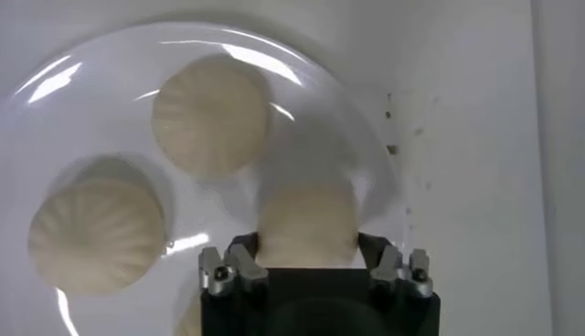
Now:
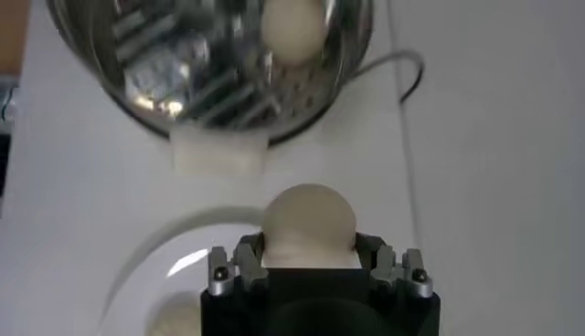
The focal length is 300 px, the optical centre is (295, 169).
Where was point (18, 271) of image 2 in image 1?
out of view
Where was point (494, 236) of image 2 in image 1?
out of view
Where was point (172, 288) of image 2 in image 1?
[84, 103]
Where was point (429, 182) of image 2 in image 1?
out of view
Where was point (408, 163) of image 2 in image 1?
out of view
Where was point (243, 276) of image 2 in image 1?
on the gripper
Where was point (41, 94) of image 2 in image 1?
out of view
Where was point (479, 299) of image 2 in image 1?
out of view
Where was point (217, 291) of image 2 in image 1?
on the gripper
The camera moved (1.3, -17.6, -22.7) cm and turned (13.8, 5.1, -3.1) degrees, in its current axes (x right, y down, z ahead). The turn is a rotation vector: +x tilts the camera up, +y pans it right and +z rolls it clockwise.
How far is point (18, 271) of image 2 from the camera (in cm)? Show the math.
Same point in image 1: out of view, so can't triangulate
Estimated depth ≈ 40.2 cm
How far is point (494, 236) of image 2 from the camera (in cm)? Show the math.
Same point in image 1: out of view, so can't triangulate
Estimated depth ≈ 45.1 cm
